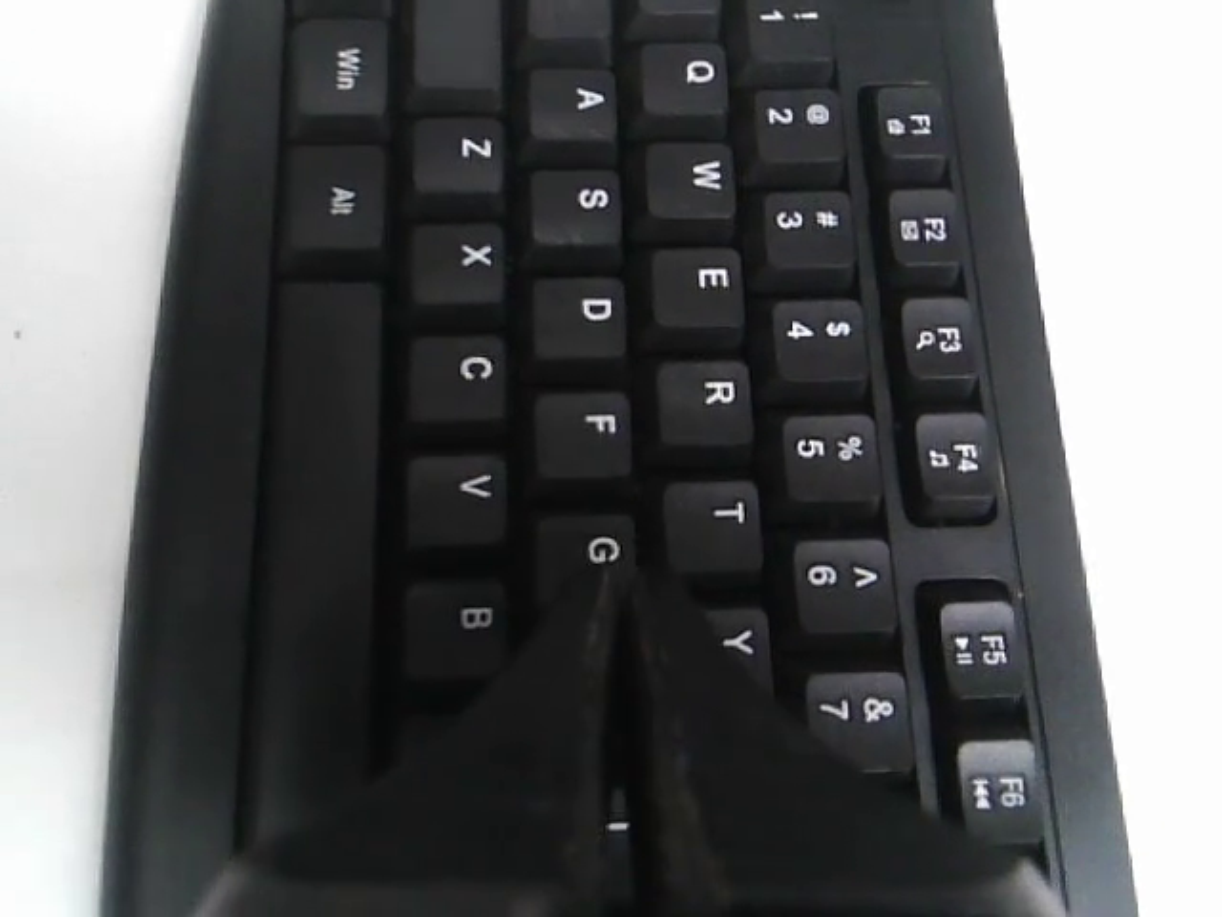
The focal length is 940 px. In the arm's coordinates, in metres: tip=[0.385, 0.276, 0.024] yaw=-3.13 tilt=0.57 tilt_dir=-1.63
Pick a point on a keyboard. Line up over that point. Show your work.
Keyboard: pixel (554, 287)
Going straight down, the gripper lands at: (613, 677)
Offset right in the image ≈ -0.010 m
Offset up in the image ≈ 0.059 m
Image right, in the arm's axes = (cos(yaw), sin(yaw)) = (cos(-3.13), sin(-3.13)) = (-1.000, -0.012)
Image up, in the arm's axes = (-sin(yaw), cos(yaw)) = (0.012, -1.000)
Move = offset right × image right + offset up × image up = -0.010 × (-1.000, -0.012) + 0.059 × (0.012, -1.000) = (0.011, -0.059) m
New position = tip + move = (0.385, 0.276) + (0.011, -0.059) = (0.396, 0.217) m
Distance to move = √(0.011² + (-0.059)²) = 0.060 m
Lined up before the move (within 0.02 m)? 0.060 ≥ 0.02, so no
